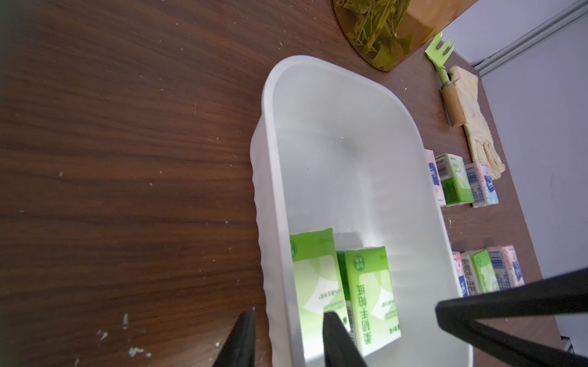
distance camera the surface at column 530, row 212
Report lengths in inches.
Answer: 21.3 in
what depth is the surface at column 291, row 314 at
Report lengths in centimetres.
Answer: 10.3 cm
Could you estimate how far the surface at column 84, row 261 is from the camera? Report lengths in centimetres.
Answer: 11.4 cm
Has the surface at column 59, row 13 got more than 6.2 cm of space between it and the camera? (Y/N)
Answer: Y
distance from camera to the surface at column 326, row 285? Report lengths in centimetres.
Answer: 15.3 cm
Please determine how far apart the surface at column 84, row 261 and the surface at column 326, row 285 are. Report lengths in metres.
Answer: 0.149 m
